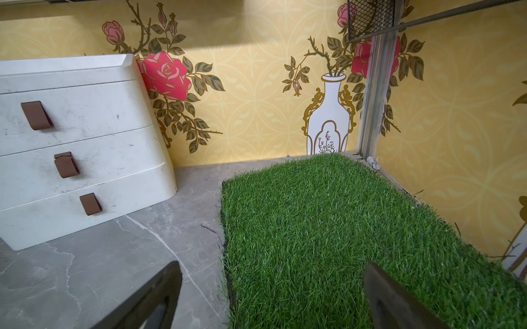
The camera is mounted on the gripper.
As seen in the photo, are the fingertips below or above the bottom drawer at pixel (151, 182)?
below

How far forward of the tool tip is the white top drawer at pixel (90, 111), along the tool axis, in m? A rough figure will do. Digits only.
0.25

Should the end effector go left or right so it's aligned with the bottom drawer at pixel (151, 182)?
left

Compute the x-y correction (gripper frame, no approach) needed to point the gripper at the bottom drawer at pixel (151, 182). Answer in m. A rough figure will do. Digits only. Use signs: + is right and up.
-0.26, -0.12

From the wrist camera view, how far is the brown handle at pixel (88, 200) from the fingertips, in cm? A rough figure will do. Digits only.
42

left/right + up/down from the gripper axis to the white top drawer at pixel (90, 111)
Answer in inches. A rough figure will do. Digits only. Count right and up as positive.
-12, 1

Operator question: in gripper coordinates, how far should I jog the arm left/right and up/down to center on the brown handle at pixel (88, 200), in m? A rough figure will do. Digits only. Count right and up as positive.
-0.34, -0.12

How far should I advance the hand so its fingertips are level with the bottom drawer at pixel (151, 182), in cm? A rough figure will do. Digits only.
27

